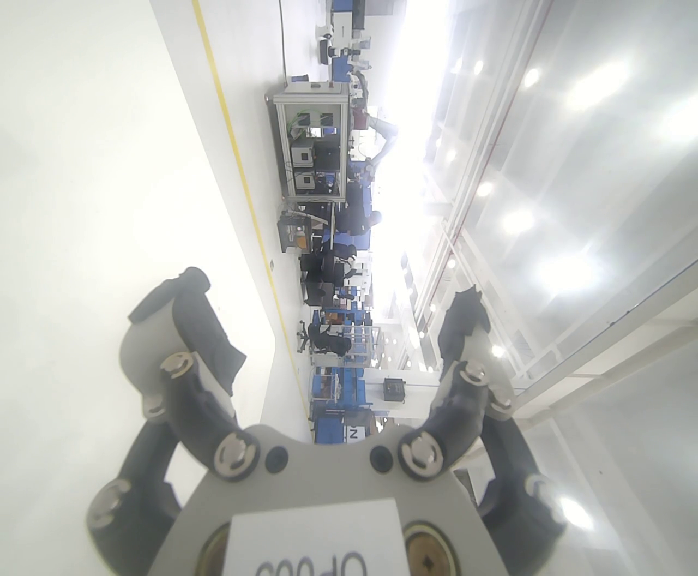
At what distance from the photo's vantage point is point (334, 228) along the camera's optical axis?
3.913 m

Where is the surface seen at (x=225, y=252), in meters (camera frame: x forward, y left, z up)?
(0.543, 0.246, 0.076)

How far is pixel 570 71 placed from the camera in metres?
3.298

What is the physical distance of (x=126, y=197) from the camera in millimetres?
292

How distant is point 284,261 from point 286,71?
2156 millimetres

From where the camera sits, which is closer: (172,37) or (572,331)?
(172,37)

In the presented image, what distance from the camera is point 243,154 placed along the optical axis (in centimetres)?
182.5

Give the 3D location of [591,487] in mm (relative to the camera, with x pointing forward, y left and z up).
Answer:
(3476, -3669, -2885)

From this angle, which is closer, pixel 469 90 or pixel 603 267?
pixel 603 267

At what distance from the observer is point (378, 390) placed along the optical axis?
6.124m

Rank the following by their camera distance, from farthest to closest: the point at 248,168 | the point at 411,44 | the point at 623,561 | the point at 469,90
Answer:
1. the point at 469,90
2. the point at 411,44
3. the point at 623,561
4. the point at 248,168

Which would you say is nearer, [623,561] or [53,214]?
[53,214]

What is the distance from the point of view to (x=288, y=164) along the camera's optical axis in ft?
8.196

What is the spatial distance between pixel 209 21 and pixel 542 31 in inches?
199.28

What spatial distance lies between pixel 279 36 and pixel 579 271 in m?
4.684

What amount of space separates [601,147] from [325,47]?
3.503 m

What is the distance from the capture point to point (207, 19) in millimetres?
1302

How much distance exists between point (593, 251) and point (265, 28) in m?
4.539

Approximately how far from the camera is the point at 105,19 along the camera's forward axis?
10.31 inches

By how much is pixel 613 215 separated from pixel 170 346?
4605 millimetres

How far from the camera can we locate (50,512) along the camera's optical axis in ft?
0.715

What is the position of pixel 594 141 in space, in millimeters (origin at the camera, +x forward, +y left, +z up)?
(3087, -3284, 1837)

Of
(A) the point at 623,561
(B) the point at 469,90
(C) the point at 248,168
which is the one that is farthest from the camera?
(B) the point at 469,90
